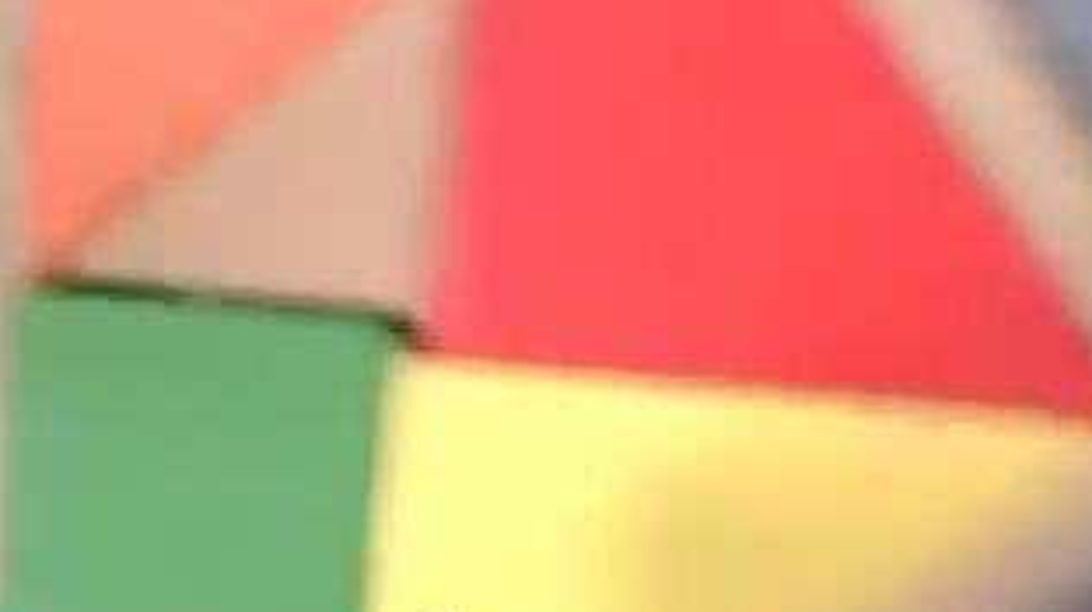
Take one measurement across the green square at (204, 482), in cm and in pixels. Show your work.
Actual size ≈ 3.5 cm
Edges: (3, 466), (369, 495)
Apparent size = sqrt((369 - 3)^2 + (495 - 466)^2) = 367 px
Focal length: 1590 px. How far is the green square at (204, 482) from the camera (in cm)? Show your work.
Distance from the camera = focal length * actual size / apparent size = 1590 * 3.5 / 367 = 15.2 cm
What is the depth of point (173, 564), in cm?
15.4
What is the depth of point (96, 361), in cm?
14.9
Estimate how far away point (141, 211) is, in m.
0.14
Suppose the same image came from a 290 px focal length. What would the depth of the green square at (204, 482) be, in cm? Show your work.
Distance from the camera = focal length * actual size / apparent size = 290 * 3.5 / 367 = 2.8 cm
